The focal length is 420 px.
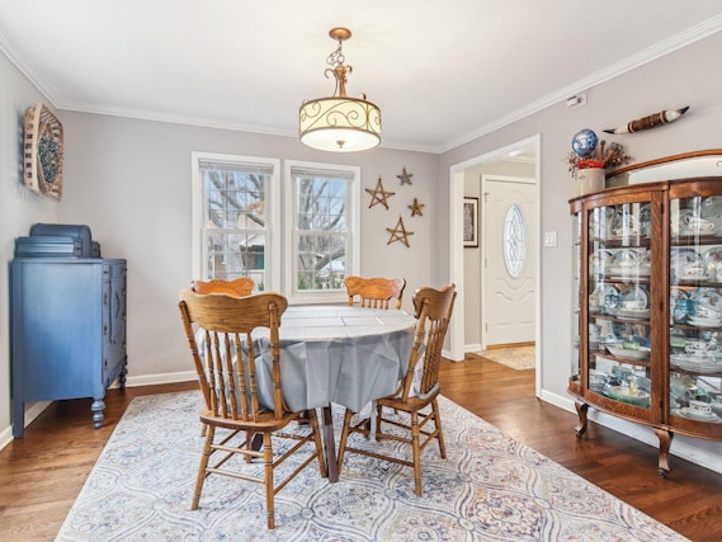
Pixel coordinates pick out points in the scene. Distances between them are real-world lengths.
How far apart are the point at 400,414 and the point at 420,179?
2.81m

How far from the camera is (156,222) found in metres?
3.91

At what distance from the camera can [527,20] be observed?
2320 millimetres

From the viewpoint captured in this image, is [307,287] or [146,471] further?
[307,287]

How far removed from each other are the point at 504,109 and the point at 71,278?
142 inches

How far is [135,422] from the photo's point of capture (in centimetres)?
300

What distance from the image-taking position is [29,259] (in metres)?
2.76

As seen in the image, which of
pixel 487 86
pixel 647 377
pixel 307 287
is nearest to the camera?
pixel 647 377

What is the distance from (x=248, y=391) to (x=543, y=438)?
196cm

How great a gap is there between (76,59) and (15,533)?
2.77 m

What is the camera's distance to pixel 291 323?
2.34 meters

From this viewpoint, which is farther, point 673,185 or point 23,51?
point 23,51

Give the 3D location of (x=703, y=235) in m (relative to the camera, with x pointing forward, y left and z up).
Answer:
(2.20, -1.82, 0.19)

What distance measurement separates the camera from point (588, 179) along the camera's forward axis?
2810 mm

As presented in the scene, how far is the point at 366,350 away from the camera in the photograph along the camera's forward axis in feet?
6.56

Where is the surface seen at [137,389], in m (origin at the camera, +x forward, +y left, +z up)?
(3.79, 1.97, -1.04)

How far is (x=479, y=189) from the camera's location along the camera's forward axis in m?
5.28

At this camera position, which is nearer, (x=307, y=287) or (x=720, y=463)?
(x=720, y=463)

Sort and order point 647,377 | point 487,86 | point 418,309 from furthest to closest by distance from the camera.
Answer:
point 487,86 → point 647,377 → point 418,309

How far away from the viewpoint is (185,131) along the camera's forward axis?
3.99 metres

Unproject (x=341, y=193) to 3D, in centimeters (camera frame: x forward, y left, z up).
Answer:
(463, 20, 85)

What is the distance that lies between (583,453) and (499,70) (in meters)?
2.57

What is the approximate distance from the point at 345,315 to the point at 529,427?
1.53 meters
